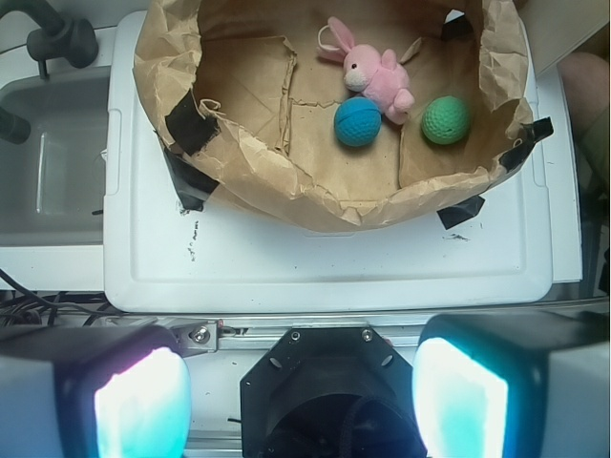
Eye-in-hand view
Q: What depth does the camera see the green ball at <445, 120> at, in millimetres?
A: It's about 253mm away.
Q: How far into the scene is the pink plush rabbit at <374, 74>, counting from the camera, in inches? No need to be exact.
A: That's 10in.
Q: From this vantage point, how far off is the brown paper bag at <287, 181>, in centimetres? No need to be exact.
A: It's roughly 16cm from the lens.
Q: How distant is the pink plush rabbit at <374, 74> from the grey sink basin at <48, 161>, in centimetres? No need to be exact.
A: I'd say 36cm.
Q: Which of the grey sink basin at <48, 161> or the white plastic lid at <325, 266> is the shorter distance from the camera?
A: The white plastic lid sits closer.
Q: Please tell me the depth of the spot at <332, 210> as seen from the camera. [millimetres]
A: Looks like 156mm.
